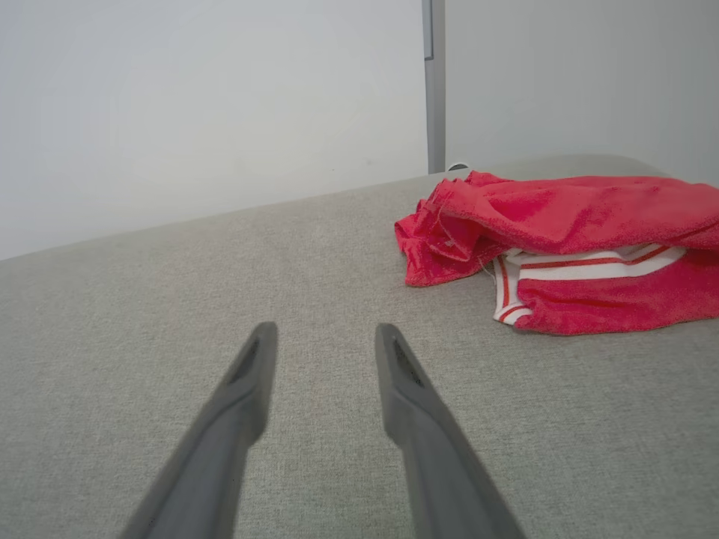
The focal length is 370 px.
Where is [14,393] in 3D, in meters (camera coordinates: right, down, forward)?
(-0.273, 0.097, 0.255)

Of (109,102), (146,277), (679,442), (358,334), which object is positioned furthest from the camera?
(109,102)

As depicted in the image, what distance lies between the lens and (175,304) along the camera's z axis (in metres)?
0.309

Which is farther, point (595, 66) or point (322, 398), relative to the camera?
point (595, 66)

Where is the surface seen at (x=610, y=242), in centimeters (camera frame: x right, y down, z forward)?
(15.0, -1.6, 23.6)

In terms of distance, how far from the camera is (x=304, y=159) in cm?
66.1

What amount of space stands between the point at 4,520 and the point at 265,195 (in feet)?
1.920

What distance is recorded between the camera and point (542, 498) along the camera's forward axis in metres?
0.173

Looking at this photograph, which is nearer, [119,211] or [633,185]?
[633,185]

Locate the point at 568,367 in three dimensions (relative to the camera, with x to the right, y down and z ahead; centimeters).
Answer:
(12.2, 5.8, 22.4)

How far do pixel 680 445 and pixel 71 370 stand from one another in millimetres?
396

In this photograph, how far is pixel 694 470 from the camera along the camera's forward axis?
0.174m

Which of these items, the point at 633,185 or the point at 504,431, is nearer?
the point at 504,431

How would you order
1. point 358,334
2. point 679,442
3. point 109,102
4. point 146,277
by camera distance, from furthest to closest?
point 109,102 → point 146,277 → point 358,334 → point 679,442

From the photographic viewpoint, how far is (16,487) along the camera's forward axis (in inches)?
7.76

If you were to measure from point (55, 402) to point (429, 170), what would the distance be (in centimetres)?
64.1

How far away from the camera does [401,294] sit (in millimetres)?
284

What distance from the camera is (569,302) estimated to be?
0.248 meters

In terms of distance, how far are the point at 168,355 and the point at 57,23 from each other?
0.583 meters

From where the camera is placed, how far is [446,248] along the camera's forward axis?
0.924 feet

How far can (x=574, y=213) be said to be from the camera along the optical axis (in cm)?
25.0

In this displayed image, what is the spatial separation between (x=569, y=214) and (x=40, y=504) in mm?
375

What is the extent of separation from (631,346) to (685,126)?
700 millimetres
